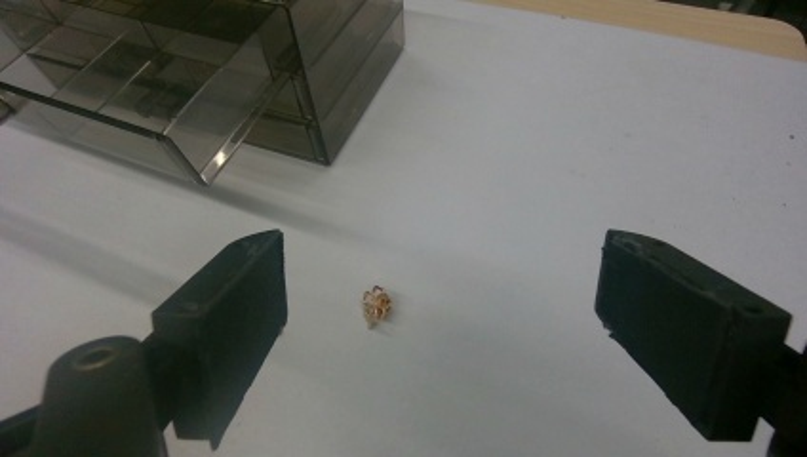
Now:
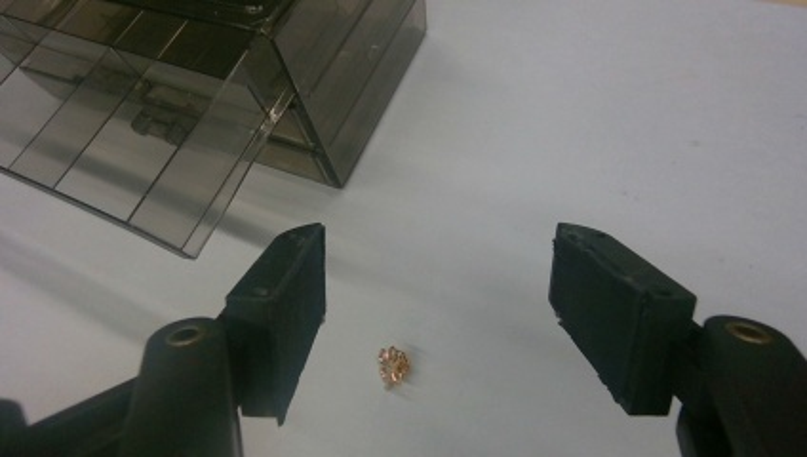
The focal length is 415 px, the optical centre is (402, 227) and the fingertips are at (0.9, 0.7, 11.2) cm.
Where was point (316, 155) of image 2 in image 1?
[311, 127]
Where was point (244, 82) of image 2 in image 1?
[260, 46]
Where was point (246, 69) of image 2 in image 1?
[262, 36]
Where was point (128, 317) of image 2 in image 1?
[121, 272]
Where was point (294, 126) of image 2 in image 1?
[292, 98]
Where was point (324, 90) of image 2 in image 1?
[323, 66]
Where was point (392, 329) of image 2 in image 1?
[375, 276]
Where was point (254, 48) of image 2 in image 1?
[272, 18]
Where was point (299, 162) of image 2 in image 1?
[292, 138]
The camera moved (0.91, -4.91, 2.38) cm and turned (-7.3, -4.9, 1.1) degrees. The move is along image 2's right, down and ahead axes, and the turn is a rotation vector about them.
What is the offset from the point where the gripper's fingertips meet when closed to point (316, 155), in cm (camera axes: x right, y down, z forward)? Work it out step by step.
In image 1: (311, 127)
Lens distortion: small
With the camera's turn undone = (311, 127) rotated by (7.3, 4.9, -1.1) degrees = (342, 72)
Parallax in y = 72 - 155 = -83 px
Pixels from centre = 72 - 227 = -155 px
Depth = (focal length * move down - pixels from centre * move ahead) / parallax = (415 * (-4.91) - (-155) * 2.38) / (-83) = (-2037.65 - (-368.9)) / (-83) = -1668.75 / (-83) = 20.1 cm
Right of the camera = (x - centre x) * depth / focal length = (316 - 402) * 20.1 / 415 = -4.2 cm
Down from the camera = (y - centre y) * depth / focal length = (155 - 227) * 20.1 / 415 = -3.5 cm
From the fingertips = (right, down, depth) - fingertips = (-4.2, -3.5, 20.1) - (0.9, 0.7, 11.2) = (-5.1, -4.2, 8.9) cm
Is that point where the fingertips would close? no
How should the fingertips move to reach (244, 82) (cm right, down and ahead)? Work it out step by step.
In image 1: (260, 46)
Lens distortion: small
With the camera's turn undone = (260, 46) rotated by (7.3, 4.9, -1.1) degrees = (287, -12)
Parallax in y = -12 - 82 = -94 px
Pixels from centre = -12 - 227 = -239 px
Depth = (focal length * move down - pixels from centre * move ahead) / parallax = (415 * (-4.91) - (-239) * 2.38) / (-94) = (-2037.65 - (-568.82)) / (-94) = -1468.83 / (-94) = 15.6 cm
Right of the camera = (x - centre x) * depth / focal length = (244 - 402) * 15.6 / 415 = -5.9 cm
Down from the camera = (y - centre y) * depth / focal length = (82 - 227) * 15.6 / 415 = -5.5 cm
From the fingertips = (right, down, depth) - fingertips = (-5.9, -5.5, 15.6) - (0.9, 0.7, 11.2) = (-6.8, -6.2, 4.4) cm
Is that point where the fingertips would close? no
